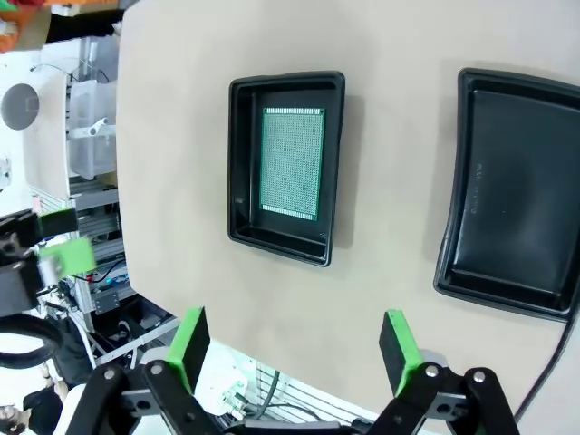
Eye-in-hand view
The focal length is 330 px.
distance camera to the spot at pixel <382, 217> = 309 mm
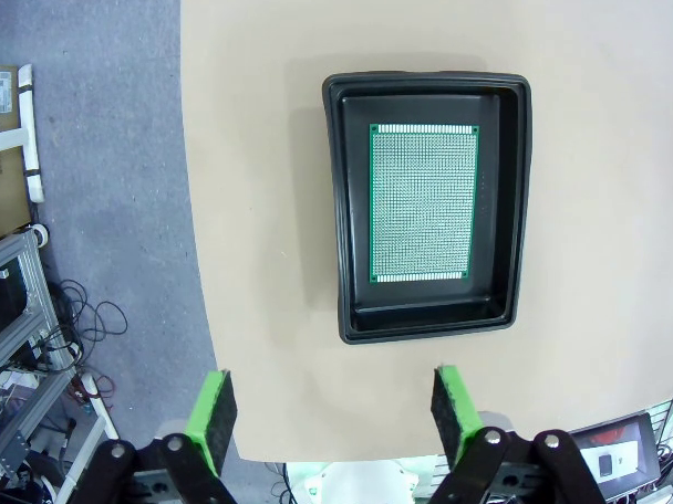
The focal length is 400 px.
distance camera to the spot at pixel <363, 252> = 297 mm
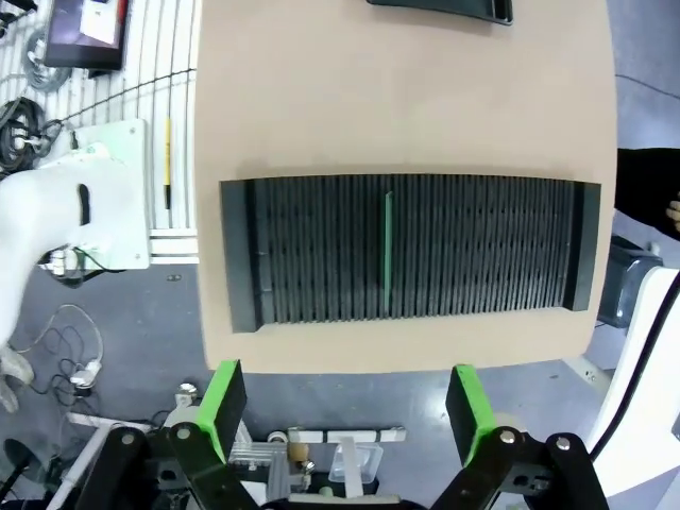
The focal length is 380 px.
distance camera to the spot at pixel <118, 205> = 518 mm
